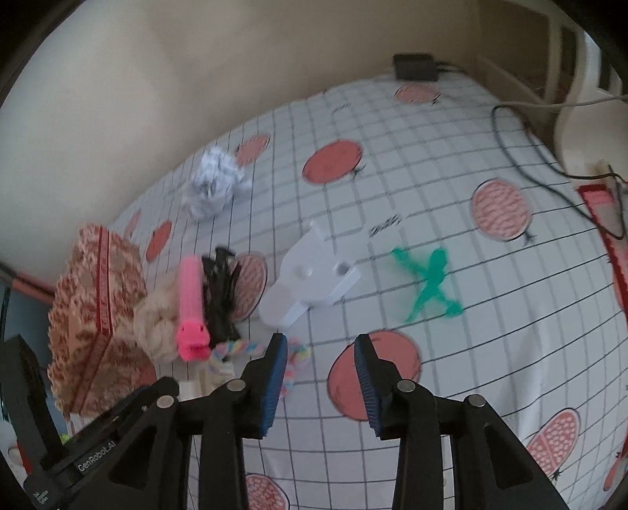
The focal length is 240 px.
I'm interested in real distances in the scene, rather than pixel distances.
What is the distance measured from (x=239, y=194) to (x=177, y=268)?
0.128 meters

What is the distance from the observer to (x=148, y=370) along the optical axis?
0.242m

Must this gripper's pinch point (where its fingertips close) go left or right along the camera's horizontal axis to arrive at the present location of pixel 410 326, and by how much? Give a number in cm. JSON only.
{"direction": "right", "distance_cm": 6.6}

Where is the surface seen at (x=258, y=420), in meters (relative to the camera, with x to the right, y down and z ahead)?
(-0.019, 0.046, 0.064)

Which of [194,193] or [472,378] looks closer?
[472,378]

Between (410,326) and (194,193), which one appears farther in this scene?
(194,193)

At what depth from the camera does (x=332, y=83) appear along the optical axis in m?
0.346

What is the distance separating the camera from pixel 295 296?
181 mm

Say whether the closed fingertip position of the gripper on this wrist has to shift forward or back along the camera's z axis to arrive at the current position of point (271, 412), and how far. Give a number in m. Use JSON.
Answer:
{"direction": "back", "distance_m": 0.055}

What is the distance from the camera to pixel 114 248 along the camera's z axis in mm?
272

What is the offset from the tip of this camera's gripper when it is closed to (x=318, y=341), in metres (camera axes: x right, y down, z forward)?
(0.000, 0.016, 0.053)

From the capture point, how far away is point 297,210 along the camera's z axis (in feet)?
0.775

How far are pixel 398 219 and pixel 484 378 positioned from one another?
0.145 meters

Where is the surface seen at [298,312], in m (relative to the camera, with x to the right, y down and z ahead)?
(-0.015, 0.030, 0.190)

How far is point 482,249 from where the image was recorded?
15.8cm

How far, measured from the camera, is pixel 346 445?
145 mm

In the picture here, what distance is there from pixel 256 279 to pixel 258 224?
64 millimetres

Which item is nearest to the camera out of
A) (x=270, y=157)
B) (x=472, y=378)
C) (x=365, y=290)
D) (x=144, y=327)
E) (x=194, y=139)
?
(x=472, y=378)

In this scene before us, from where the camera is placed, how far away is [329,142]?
25.9cm

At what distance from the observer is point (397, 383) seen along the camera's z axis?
0.244 feet

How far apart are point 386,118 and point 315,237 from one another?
0.633 feet

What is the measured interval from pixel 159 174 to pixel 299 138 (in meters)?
0.415

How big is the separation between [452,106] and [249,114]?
1.214 ft

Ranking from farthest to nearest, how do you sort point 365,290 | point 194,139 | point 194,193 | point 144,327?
point 194,139
point 194,193
point 144,327
point 365,290

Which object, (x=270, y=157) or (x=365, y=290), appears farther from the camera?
(x=270, y=157)

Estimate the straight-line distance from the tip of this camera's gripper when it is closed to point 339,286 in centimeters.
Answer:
5.7

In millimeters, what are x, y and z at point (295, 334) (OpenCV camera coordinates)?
(-18, 48, 191)
